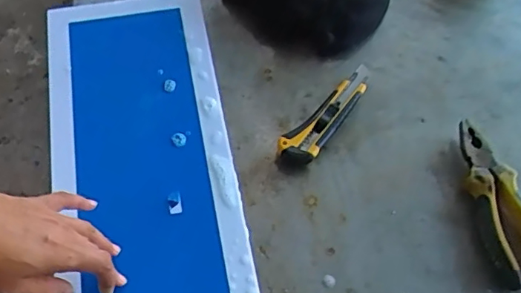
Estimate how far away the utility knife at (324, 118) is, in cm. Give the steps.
Edges: (277, 156), (369, 73)
Real size across the line of sight ≈ 14.2 cm
Apparent size = √((369 − 277)² + (156 − 73)²) = 124 px
Focal length ≈ 540 px
Depth = focal length × real size / apparent size = 540 × 14.2 / 124 = 61.8 cm
